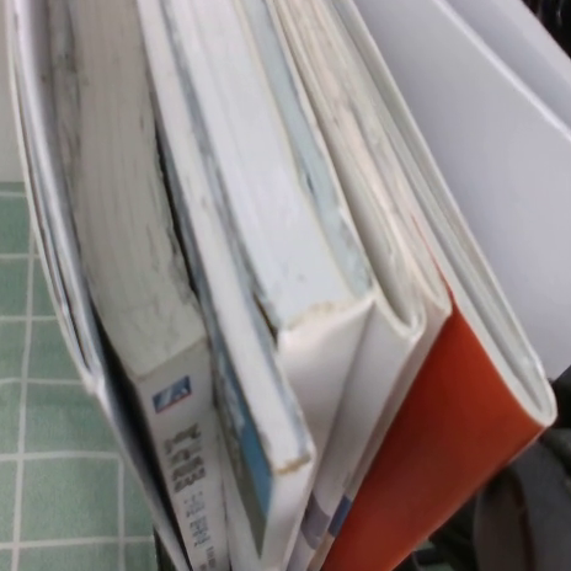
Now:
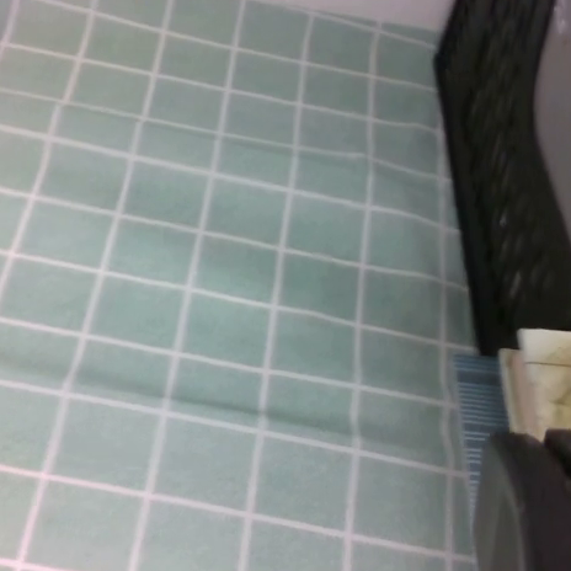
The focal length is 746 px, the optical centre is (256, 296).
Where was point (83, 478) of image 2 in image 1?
out of view
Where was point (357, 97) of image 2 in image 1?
[11, 290]
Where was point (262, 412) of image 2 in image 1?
out of view
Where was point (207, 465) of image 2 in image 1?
out of view
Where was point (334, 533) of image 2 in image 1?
out of view
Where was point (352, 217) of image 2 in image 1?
[1, 474]
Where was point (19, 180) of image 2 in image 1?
out of view
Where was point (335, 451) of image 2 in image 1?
out of view
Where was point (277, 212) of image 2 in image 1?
out of view
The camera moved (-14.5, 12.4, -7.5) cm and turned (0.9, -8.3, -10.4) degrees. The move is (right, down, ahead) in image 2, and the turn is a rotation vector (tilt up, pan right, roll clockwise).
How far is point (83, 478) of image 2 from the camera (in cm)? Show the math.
In image 1: out of view, so can't triangulate
Estimated depth ≈ 35.6 cm
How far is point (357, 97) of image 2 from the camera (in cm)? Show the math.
In image 1: (11, 290)
Lens distortion: small
With the camera's turn undone = (11, 290) rotated by (-0.9, 8.3, 10.4) degrees = (129, 269)
Shift in x = 129 − 357 = -228 px
Pixels from centre = 129 − 256 = -127 px
Depth = (focal length × move right − pixels from centre × move ahead) ÷ shift = (746 × (-14.5) − (-127) × (-7.5)) ÷ (-228) = (-10817 − 952.5) ÷ (-228) = -11769.5 ÷ (-228) = 51.6 cm
